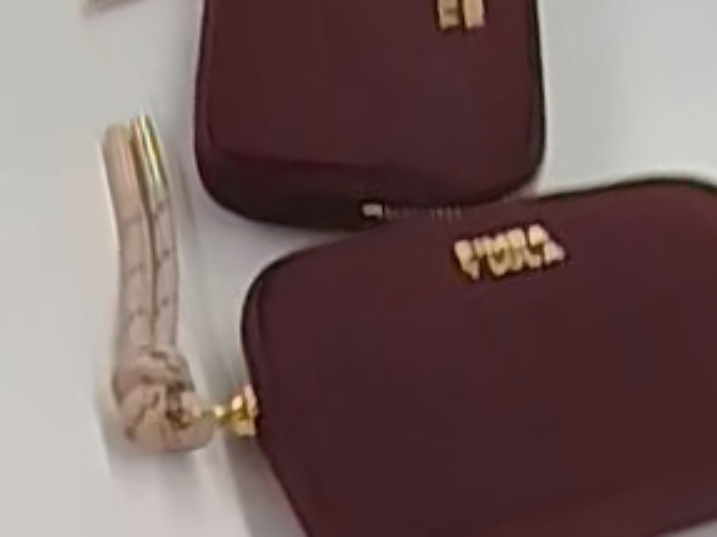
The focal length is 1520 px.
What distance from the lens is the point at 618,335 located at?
30.8cm

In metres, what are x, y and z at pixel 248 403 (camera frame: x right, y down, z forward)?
(-0.022, 0.027, 0.302)

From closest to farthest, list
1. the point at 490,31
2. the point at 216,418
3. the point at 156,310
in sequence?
the point at 216,418 < the point at 156,310 < the point at 490,31

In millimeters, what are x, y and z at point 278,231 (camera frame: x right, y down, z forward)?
(-18, -8, 345)

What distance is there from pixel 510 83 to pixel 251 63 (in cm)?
6.1

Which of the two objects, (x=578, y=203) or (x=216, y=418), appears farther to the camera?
(x=578, y=203)

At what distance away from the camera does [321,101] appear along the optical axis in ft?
1.138

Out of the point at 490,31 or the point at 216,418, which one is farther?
the point at 490,31

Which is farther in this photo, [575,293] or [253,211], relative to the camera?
[253,211]

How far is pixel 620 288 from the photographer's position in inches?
12.35

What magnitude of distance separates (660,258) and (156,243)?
0.113 metres

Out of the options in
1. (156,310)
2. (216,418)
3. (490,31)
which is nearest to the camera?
(216,418)

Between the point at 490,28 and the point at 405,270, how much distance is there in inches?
3.07

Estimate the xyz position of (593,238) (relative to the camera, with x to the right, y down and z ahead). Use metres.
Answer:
(0.050, -0.006, 0.321)

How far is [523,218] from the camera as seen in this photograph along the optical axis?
32.0 centimetres

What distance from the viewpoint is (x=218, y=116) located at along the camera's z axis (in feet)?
1.137

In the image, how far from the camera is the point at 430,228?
1.059ft

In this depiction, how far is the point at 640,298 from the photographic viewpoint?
0.312 meters

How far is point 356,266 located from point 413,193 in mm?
25

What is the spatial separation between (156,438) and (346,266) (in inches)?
2.13

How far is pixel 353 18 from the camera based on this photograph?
0.357 m

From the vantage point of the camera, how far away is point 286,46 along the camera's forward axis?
36.1 centimetres
